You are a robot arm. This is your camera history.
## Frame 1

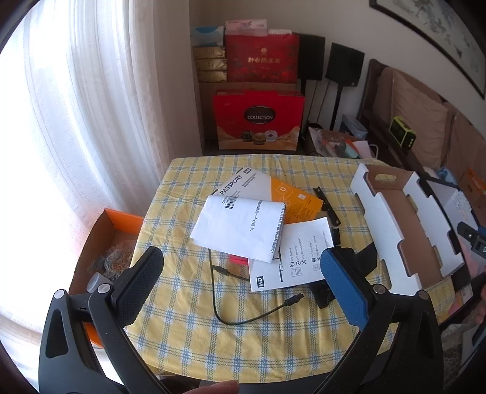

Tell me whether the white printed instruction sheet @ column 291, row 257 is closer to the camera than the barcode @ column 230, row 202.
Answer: yep
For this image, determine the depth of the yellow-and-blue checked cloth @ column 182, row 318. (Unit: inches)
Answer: 7.3 inches
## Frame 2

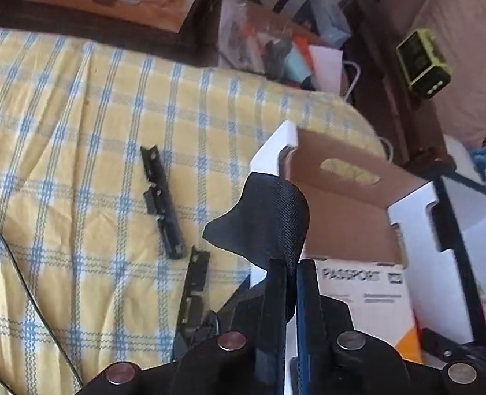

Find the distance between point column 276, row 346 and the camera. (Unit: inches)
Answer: 3.1 inches
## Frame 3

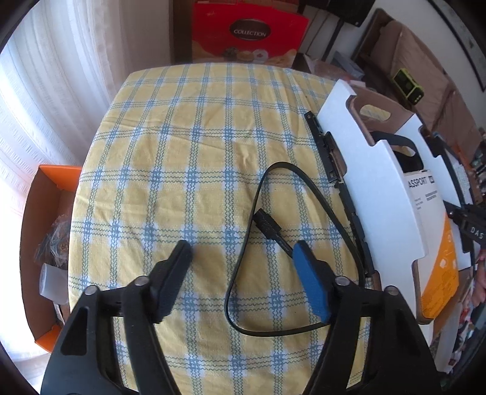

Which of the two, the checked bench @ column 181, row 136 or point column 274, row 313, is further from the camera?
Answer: the checked bench @ column 181, row 136
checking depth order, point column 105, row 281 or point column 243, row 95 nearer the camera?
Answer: point column 105, row 281
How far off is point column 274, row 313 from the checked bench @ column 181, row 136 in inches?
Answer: 6.3 inches
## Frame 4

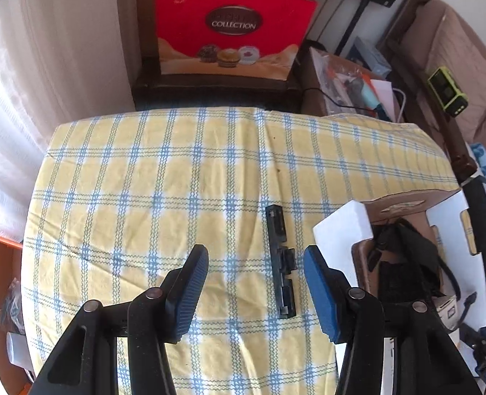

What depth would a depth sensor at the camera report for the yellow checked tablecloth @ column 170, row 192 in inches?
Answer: 6.8 inches
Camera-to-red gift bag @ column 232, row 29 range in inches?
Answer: 14.7 inches
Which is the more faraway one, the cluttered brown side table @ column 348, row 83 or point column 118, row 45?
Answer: the cluttered brown side table @ column 348, row 83
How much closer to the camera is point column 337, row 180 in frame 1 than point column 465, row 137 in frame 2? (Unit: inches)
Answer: 23.9 inches
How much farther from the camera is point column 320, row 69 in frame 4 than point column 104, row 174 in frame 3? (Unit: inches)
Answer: 14.3 inches
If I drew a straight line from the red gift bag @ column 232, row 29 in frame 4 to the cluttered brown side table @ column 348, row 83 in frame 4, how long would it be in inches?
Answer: 14.5 inches
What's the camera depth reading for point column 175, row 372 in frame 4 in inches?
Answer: 4.7 inches
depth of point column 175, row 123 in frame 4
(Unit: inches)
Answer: 7.8 inches
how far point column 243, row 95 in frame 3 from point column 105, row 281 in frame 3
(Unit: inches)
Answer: 8.8 inches
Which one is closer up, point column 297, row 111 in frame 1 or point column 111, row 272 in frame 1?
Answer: point column 111, row 272 in frame 1
